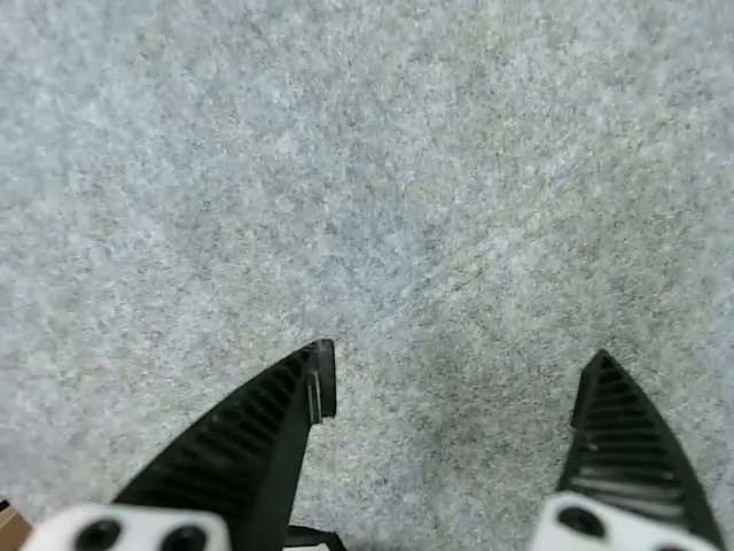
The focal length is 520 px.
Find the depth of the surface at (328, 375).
5.0 inches
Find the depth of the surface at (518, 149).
6.9 inches
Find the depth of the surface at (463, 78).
6.8 inches
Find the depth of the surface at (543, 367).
7.4 inches
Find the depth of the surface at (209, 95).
6.8 inches
